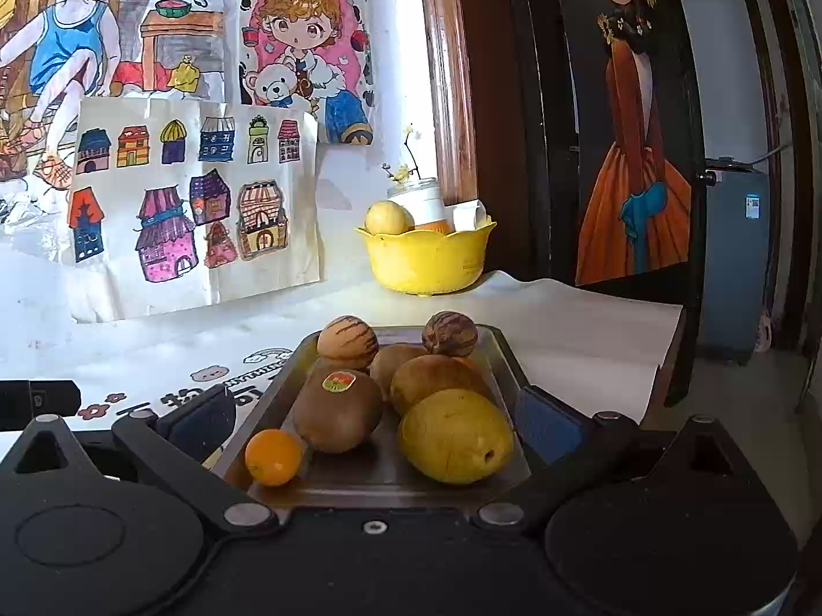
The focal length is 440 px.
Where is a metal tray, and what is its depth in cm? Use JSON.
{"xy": [498, 350], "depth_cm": 38.5}
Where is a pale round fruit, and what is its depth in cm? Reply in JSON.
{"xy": [386, 218], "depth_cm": 57.5}
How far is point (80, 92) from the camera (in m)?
0.373
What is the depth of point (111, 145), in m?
0.407
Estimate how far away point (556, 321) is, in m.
0.482
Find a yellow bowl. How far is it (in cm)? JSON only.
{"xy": [426, 256], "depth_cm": 57.9}
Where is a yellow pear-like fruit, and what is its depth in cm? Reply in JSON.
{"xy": [455, 437], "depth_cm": 21.0}
